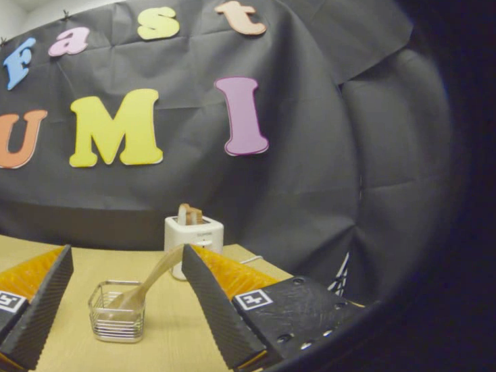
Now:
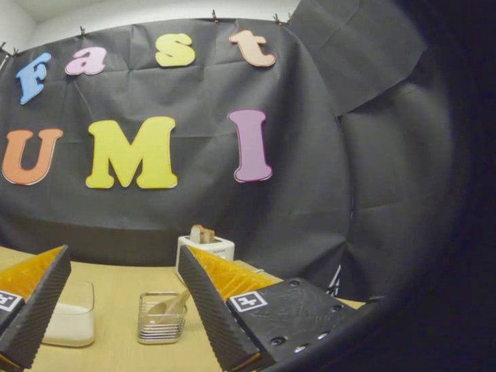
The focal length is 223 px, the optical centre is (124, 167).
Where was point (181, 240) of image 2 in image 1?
[168, 221]
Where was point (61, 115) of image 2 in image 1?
[46, 96]
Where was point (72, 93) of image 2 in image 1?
[56, 74]
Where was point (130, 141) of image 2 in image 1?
[112, 116]
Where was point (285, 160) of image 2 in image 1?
[282, 131]
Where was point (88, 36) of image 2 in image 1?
[72, 18]
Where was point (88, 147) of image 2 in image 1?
[71, 125]
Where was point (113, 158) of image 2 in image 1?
[95, 135]
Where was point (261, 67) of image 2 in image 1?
[250, 36]
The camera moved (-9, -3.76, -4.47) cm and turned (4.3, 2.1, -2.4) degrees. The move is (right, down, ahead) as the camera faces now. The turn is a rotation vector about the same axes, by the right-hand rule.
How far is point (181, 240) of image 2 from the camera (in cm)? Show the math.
In image 1: (168, 221)
Lens distortion: too large to triangulate
Depth by eye: about 71.5 cm
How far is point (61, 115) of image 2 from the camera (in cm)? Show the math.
In image 1: (46, 96)
Lens distortion: too large to triangulate
Depth by eye: about 99.8 cm
